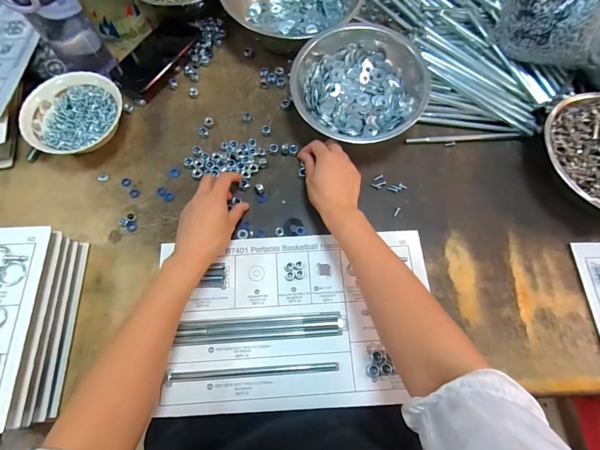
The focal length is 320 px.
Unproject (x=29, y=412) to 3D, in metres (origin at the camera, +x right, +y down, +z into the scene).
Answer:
(-0.306, 0.212, 0.362)

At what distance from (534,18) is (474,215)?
11.99 inches

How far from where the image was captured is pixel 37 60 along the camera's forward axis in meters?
0.544

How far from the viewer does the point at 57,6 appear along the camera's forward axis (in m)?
0.488

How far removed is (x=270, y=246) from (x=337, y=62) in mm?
333

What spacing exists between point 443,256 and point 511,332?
13.2 cm

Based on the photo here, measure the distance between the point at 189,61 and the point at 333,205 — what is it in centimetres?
39.7

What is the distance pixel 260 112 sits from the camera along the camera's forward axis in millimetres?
561

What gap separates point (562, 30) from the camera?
19.14 inches

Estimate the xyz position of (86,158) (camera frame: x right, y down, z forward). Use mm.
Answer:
(-343, -107, 519)

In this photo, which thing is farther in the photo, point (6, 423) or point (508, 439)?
point (6, 423)

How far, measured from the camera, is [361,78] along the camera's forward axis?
550 millimetres

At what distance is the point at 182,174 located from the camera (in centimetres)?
51.8

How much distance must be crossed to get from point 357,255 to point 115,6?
21.75 inches

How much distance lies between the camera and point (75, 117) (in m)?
0.526

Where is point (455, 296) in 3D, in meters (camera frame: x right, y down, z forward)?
(0.222, 0.102, 0.463)

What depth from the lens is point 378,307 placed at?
370 mm

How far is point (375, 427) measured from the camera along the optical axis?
1.408ft

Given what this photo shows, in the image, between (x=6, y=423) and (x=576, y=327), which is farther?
(x=576, y=327)

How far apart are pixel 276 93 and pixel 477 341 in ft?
1.648

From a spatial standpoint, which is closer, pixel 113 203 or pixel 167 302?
pixel 167 302

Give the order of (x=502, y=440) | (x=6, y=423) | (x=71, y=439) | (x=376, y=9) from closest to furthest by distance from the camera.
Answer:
(x=502, y=440), (x=71, y=439), (x=6, y=423), (x=376, y=9)

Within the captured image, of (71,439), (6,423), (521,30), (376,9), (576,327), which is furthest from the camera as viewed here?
(376,9)
